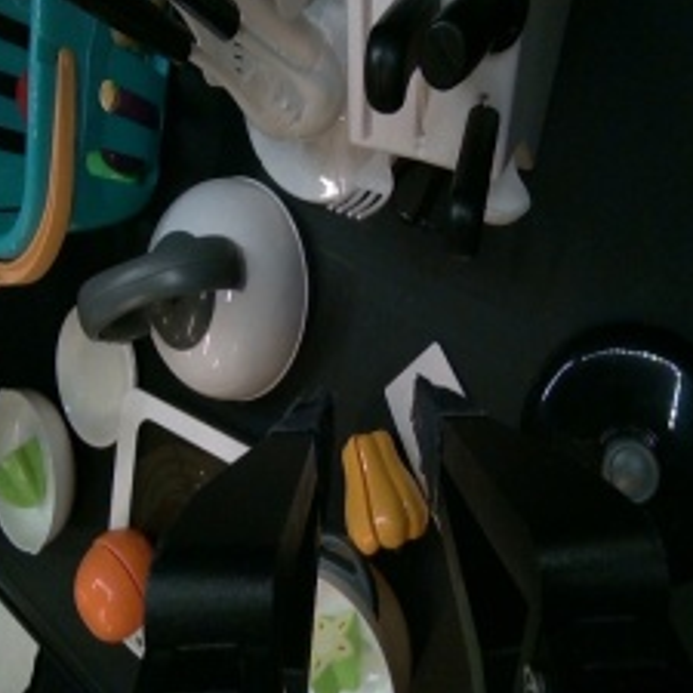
### Report the depth value at the pot lid at (617, 405). Use cm.
24.7 centimeters.

### I want to know how far the little grey knob at (632, 466) is from the camera. Use cm.
24.1 centimeters.

### Depth reading at the point at (537, 531)? Use cm.
7.4 centimeters.

### What's the camera's distance to the white kettle at (220, 321)? Use cm.
29.3 centimeters.

### From the viewpoint of this shot, is the black table at (586, 220) under 10 centimeters away?
No.

### I'd like the distance from the camera to the point at (672, 106). Use cm.
24.3 centimeters.

### How long would a straight line from the pot lid at (617, 405) to the little grey knob at (632, 466) be? Use cm.
2.4 centimeters.

